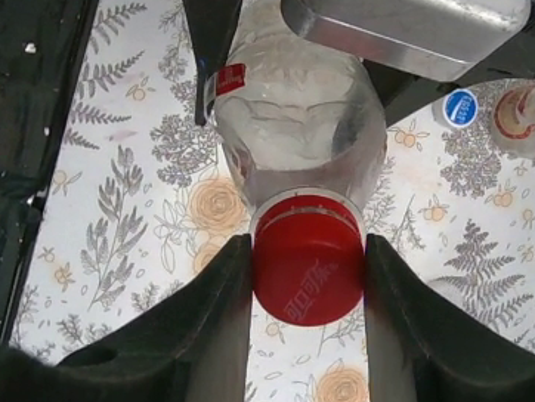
**Asked which side of the blue cap seen at (460, 107) the red cap seen at (306, 244) is on, which answer would be a lie, left or right?**
Right.

**If the red cap seen at (306, 244) is to end up where the blue cap seen at (460, 107) is now, must it go left or right in the camera view?**
Right.

